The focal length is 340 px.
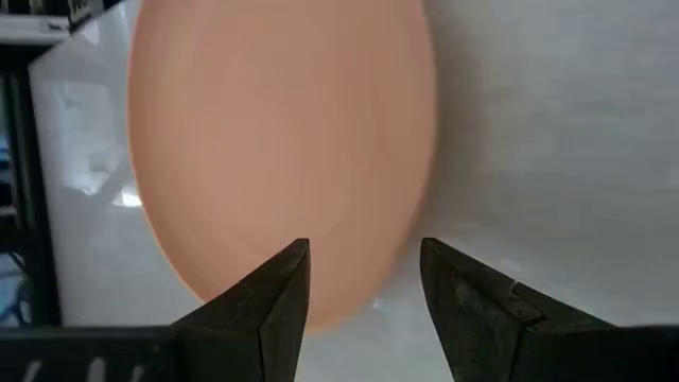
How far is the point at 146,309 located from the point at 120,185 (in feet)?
0.372

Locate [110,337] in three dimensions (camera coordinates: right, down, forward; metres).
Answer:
(-0.023, 0.014, 0.034)

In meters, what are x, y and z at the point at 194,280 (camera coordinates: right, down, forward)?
(-0.086, 0.051, 0.200)

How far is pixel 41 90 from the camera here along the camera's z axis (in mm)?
395

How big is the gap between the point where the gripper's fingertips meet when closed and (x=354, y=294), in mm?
50

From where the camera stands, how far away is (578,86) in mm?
107

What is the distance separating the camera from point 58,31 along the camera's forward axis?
0.339m

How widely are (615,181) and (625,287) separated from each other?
3.3 centimetres

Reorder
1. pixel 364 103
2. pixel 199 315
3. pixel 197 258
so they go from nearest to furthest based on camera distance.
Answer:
pixel 199 315, pixel 364 103, pixel 197 258

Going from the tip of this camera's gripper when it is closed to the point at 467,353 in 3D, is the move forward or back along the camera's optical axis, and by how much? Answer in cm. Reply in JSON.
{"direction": "back", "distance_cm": 2.9}

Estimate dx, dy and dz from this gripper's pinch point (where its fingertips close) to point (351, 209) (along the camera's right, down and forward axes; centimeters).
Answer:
(-0.6, -1.2, 4.8)

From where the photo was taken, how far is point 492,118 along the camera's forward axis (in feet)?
0.401

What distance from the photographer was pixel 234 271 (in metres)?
0.204

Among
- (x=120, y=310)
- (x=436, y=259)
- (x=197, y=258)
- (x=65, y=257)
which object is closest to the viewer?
(x=436, y=259)

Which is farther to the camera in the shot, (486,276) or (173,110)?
(173,110)

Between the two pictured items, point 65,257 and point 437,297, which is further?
point 65,257

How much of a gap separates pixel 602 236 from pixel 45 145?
54.2 centimetres

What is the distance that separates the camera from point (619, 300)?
10.6 cm

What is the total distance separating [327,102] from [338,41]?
27 millimetres

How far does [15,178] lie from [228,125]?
0.390 metres

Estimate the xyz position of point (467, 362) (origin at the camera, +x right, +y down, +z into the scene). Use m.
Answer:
(0.030, 0.041, 0.082)

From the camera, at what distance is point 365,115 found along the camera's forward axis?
149 millimetres

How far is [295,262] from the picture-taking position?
3.26 inches

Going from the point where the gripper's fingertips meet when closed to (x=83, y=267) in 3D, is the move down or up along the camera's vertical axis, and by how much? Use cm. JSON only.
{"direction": "down", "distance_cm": 6.5}

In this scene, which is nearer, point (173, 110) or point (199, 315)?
point (199, 315)

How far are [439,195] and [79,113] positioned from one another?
1.222 ft

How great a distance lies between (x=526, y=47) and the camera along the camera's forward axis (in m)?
0.114
